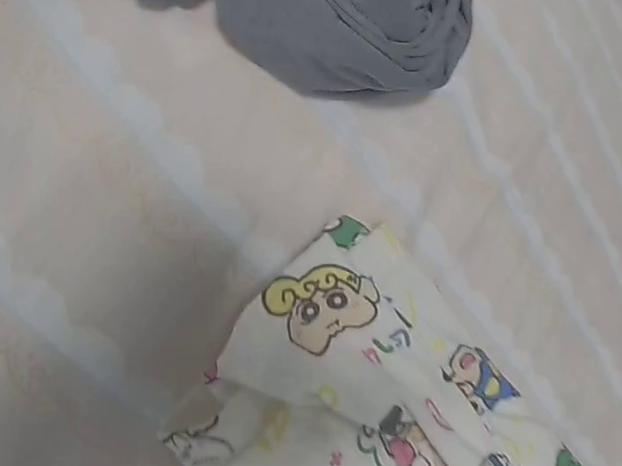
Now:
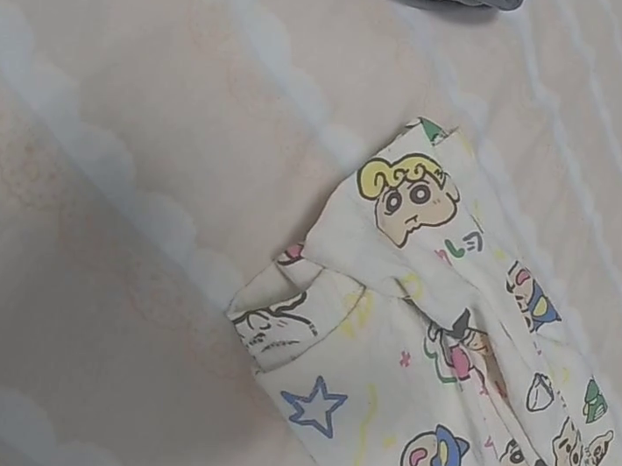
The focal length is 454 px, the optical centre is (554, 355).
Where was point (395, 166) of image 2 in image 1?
[304, 280]
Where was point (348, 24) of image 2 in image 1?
[261, 132]
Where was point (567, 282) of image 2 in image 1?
[531, 352]
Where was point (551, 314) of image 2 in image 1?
[506, 391]
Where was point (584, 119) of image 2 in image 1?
[543, 180]
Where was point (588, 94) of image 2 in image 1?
[547, 153]
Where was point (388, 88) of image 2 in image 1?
[309, 190]
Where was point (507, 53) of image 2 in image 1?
[445, 129]
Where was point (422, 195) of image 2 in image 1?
[340, 301]
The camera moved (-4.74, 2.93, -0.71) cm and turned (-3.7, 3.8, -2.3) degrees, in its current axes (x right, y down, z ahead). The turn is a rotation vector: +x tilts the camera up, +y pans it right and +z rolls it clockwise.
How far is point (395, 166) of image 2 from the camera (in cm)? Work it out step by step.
Match in image 1: (304, 280)
Lens distortion: too large to triangulate
Estimated depth ≈ 16.6 cm
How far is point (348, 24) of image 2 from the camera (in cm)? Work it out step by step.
Match in image 1: (261, 132)
Lens distortion: too large to triangulate
Estimated depth ≈ 16.1 cm
